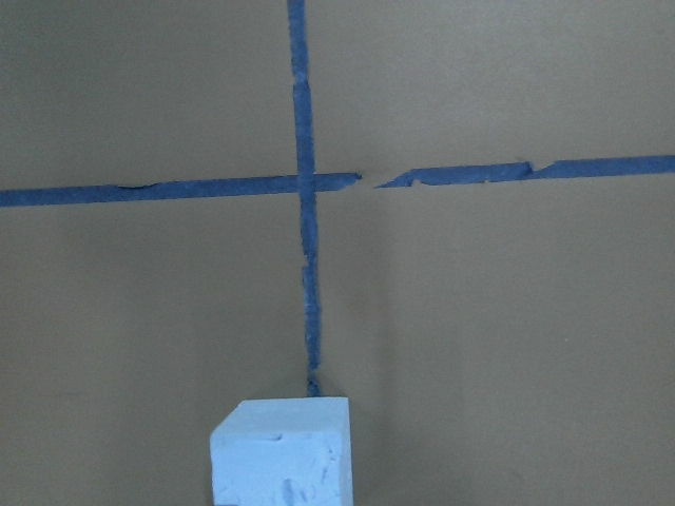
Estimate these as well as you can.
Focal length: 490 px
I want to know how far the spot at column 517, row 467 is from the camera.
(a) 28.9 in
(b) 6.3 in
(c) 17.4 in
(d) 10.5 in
(d)

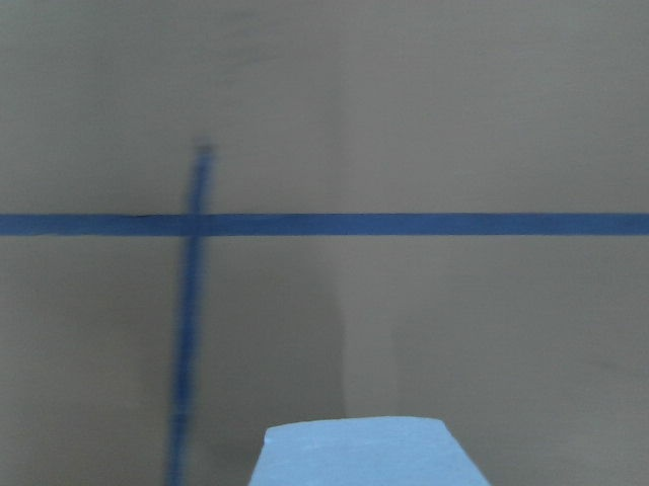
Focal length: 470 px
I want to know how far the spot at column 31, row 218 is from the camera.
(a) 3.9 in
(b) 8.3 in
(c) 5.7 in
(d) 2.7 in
(b)

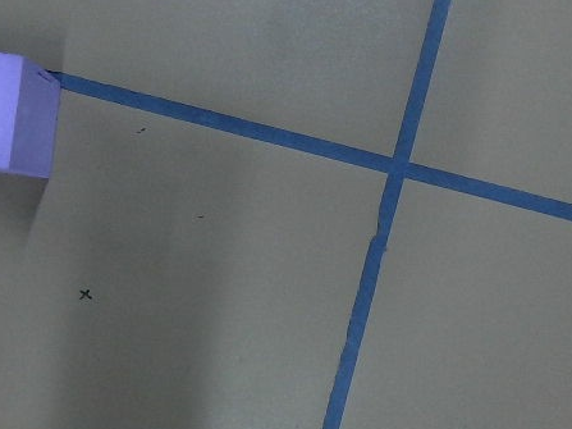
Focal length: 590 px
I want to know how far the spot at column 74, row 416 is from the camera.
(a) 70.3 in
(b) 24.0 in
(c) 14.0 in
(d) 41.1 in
(c)

